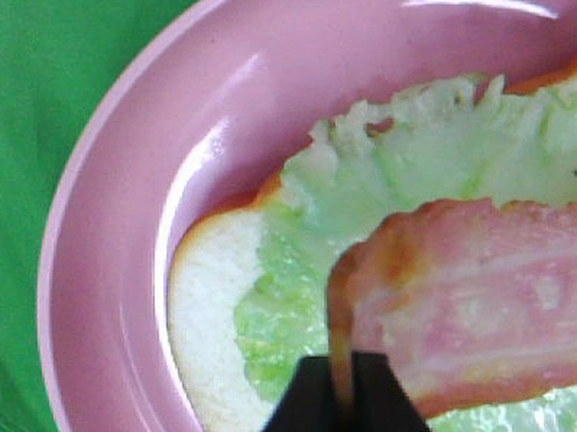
Operator: farther from camera: the spot at (344, 35) than the spot at (86, 88)? (yes/no)
Robot: no
Operator: Estimate how far from the lens the spot at (336, 106) is. (Unit: cm)
Robot: Estimated at 18.3 cm.
Operator: Give an estimate of the distance between the spot at (363, 94) and the spot at (126, 392). (Unit: cm)
Robot: I'd say 10.7 cm.
Operator: Measure the spot at (36, 97) to the spot at (39, 366), straight line. (Unit: cm)
Robot: Around 8.2 cm, point to point.
Operator: The spot at (126, 392) vs the spot at (363, 94), which is nearer the lens?
Robot: That's the spot at (363, 94).
